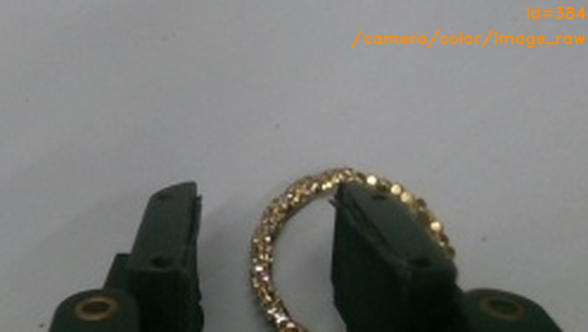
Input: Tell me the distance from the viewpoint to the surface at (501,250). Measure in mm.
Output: 122 millimetres
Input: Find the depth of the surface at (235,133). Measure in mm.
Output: 128 millimetres
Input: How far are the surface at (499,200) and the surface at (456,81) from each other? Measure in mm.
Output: 32 millimetres
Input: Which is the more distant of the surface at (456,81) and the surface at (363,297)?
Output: the surface at (456,81)
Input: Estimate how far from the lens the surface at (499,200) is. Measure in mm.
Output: 127 millimetres
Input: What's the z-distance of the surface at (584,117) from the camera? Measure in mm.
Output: 138 millimetres
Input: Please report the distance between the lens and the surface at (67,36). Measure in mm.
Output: 136 millimetres
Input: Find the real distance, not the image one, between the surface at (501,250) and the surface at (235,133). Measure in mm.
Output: 66 millimetres
